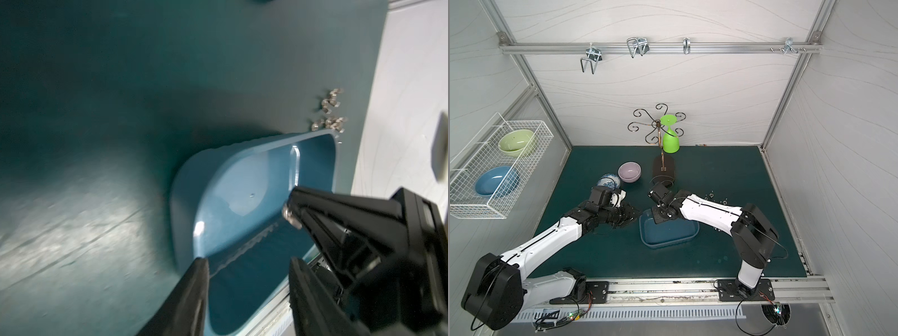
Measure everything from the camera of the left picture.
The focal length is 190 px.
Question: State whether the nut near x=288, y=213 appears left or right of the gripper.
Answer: right

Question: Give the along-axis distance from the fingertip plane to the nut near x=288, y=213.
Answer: approximately 78 mm

